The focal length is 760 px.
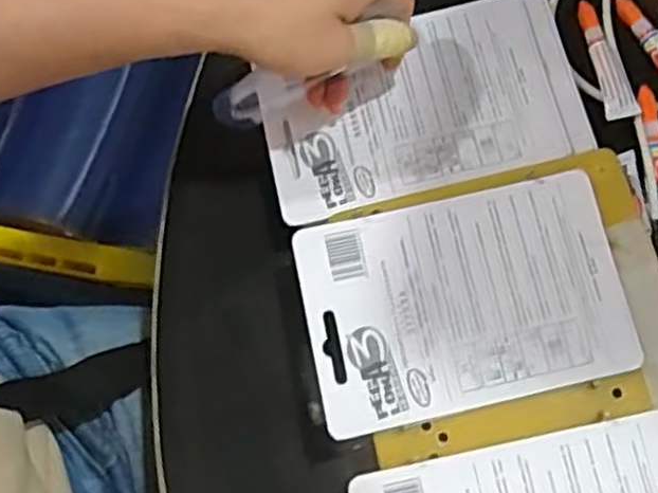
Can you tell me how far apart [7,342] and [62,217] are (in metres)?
0.110

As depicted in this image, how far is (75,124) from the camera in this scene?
0.588 meters

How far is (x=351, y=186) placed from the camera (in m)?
0.429

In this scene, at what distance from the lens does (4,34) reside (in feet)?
1.133

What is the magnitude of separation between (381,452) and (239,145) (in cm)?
20.5

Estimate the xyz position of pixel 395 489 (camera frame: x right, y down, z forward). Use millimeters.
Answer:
(33, 120, 379)

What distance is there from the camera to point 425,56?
0.443 meters

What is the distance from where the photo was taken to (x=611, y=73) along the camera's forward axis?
1.461 feet

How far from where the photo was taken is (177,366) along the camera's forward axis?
18.20 inches

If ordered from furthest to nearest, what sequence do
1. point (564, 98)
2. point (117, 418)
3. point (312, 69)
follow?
point (117, 418) > point (564, 98) > point (312, 69)

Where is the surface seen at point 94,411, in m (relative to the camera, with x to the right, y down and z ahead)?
(-0.145, 0.102, 0.492)

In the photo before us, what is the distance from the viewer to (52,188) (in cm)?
58.2

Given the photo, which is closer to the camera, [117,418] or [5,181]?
[117,418]

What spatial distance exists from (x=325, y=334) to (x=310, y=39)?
0.150 meters

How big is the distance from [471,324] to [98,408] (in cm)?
24.7

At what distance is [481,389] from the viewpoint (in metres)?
0.386

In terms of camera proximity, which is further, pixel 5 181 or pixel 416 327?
pixel 5 181

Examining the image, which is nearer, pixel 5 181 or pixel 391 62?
pixel 391 62

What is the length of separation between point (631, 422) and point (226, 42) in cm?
27.3

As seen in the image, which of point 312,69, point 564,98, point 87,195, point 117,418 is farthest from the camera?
point 87,195

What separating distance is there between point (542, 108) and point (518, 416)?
0.174 meters

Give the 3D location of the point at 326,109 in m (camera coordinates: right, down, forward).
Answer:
(-0.001, -0.079, 0.435)

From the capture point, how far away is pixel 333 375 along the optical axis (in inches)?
15.50
